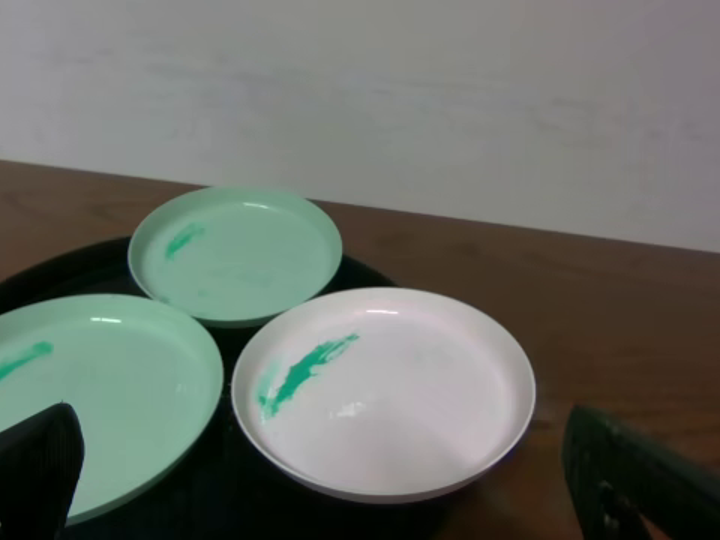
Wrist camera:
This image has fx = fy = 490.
The point at (243, 494) — depth? (in inches) A rough figure will do. Answer in JSON.
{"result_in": 10}
I want to know how far the point at (638, 341) is from the camera. (in inches) A rough figure will do. Answer in JSON.
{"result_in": 18}
How far does the point at (48, 144) sit from the point at (243, 494)? (in inches) A rough figure will do. Answer in JSON.
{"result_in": 22}
How far is the point at (108, 266) from me, looking through this camera? (in inches) A rough figure will do. Answer in JSON.
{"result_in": 16}
Give me the depth of the point at (260, 294). (in inches) A rough figure will do. Answer in JSON.
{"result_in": 16}
From where the camera sits, does the point at (48, 144) lie nearer than the point at (465, 366)? Answer in JSON.
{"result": false}
Let me know the depth of the point at (423, 264). (in inches) A rough figure will do. Answer in JSON.
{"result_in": 21}
Any idea how far the point at (465, 366) is from the point at (423, 264)? (in inches) A rough figure will do. Answer in JSON.
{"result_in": 8}
